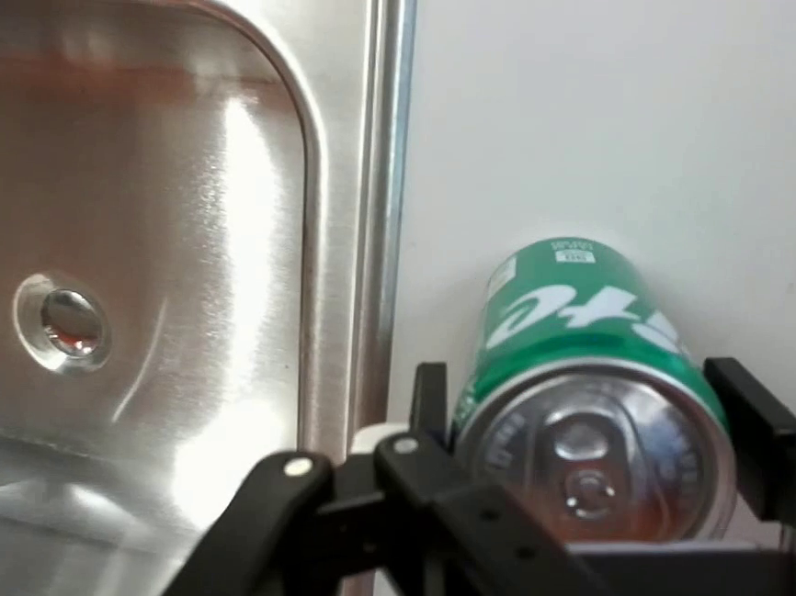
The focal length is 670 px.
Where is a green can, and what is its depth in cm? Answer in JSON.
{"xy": [587, 411], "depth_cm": 12.7}
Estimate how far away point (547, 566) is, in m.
0.085
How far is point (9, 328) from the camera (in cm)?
42.3
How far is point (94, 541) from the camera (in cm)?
40.6
